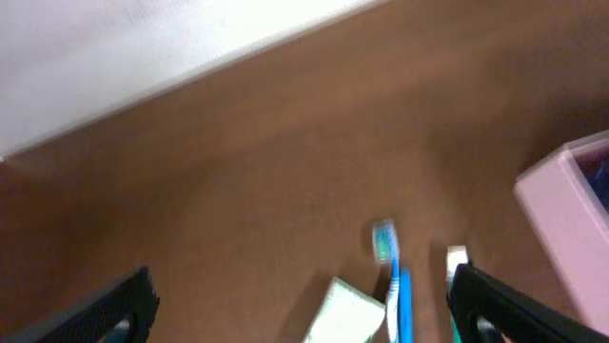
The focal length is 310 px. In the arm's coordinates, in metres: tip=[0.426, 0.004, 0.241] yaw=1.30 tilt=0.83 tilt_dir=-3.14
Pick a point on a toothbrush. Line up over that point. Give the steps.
Toothbrush: at (383, 230)
Spot straight below the gripper: (371, 279)
Gap right in the picture ≈ 0.017 m
Gap up in the picture ≈ 0.049 m
Picture right, in the arm's axes = (cos(yaw), sin(yaw)) = (cos(1.30), sin(1.30)) = (0.267, 0.964)
Picture up, in the arm's axes = (-sin(yaw), cos(yaw)) = (-0.964, 0.267)
Move = gap right × picture right + gap up × picture up = 0.017 × (0.267, 0.964) + 0.049 × (-0.964, 0.267) = (-0.043, 0.029) m
Target = tip + move = (0.426, 0.004) + (-0.043, 0.029) = (0.383, 0.033) m
Distance to move = √((-0.043)² + 0.029²) = 0.052 m
Lined up to begin with (within 0.02 m)? 0.052 ≥ 0.02, so no
